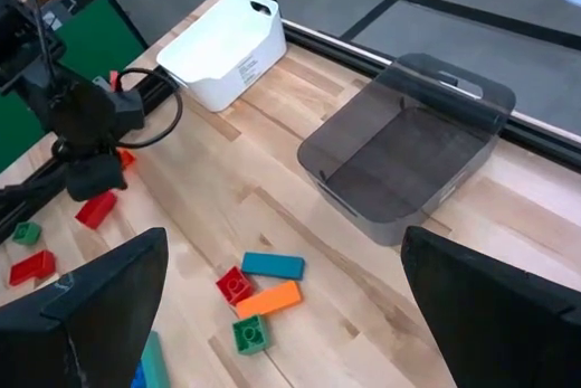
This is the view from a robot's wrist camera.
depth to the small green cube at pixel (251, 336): 38.7 cm
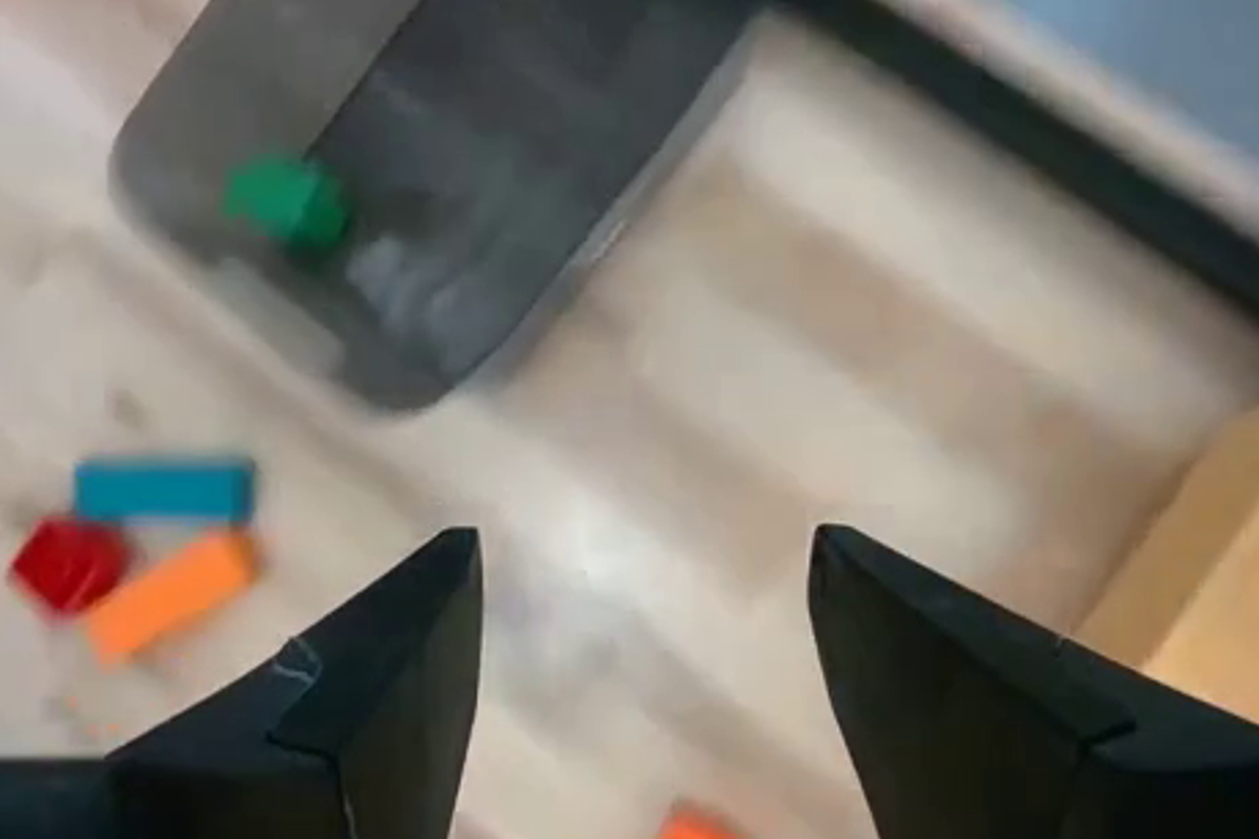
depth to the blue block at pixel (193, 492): 35.2 cm
